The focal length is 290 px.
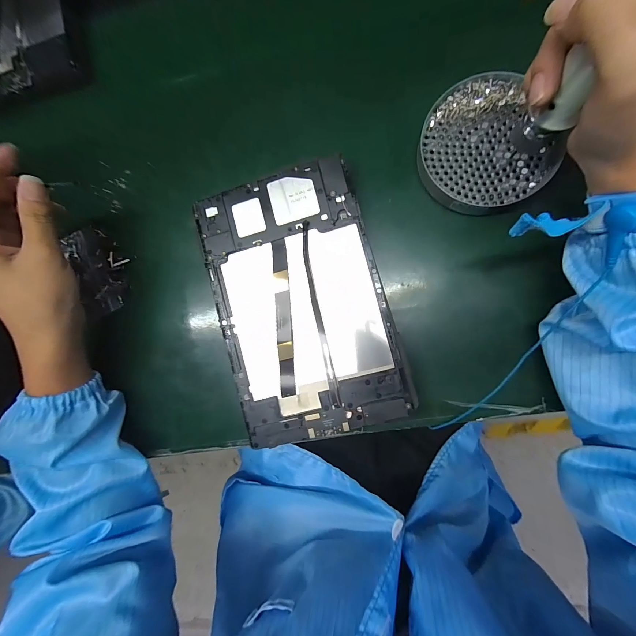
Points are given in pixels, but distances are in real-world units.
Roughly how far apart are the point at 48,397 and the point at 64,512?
10.4 centimetres

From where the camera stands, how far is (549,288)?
24.8 cm

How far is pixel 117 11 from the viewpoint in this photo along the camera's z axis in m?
0.36

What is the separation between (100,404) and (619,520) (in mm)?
417

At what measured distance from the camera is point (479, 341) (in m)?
0.27

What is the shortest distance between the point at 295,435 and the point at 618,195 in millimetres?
281

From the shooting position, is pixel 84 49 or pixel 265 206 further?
pixel 84 49

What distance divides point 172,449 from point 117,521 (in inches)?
2.89

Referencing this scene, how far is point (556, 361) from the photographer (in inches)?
9.12

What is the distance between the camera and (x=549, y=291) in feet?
0.82

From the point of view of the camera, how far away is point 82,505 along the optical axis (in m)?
0.26

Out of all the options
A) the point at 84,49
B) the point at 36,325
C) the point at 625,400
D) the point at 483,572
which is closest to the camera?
the point at 625,400

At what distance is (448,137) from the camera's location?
0.26m

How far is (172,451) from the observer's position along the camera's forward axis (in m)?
0.31

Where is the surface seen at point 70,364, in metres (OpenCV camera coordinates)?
(-0.224, 0.042, 0.261)

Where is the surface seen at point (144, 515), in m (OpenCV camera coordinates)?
(-0.179, 0.205, 0.299)

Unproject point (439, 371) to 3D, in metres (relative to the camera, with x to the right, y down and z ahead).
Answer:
(0.118, 0.052, 0.281)

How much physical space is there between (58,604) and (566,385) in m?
0.43

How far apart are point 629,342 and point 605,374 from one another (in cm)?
4.8

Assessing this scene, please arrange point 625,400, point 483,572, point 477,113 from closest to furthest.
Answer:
point 625,400 < point 477,113 < point 483,572

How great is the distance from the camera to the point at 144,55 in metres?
0.33

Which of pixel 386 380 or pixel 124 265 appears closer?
pixel 386 380

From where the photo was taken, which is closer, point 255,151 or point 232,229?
point 232,229
